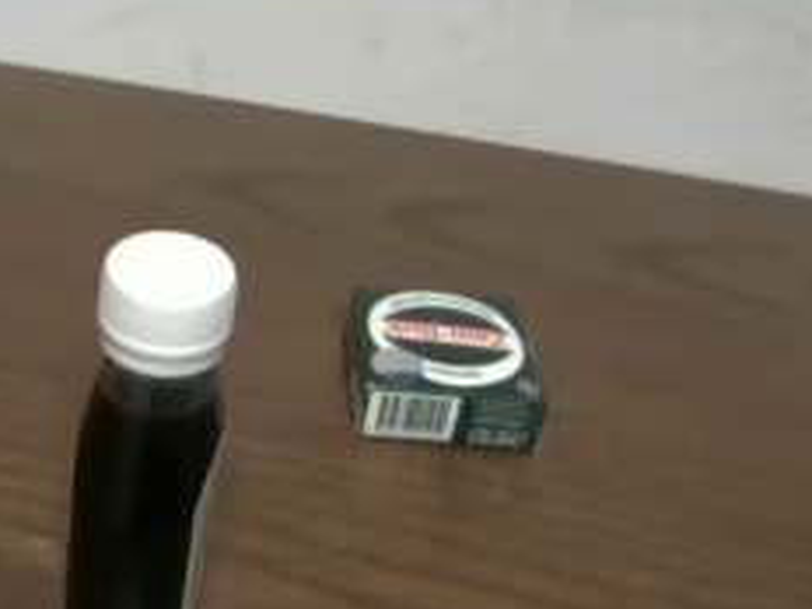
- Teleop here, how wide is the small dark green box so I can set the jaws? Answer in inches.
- It measures about 2.6 inches.
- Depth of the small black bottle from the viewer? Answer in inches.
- Somewhere near 10.2 inches.
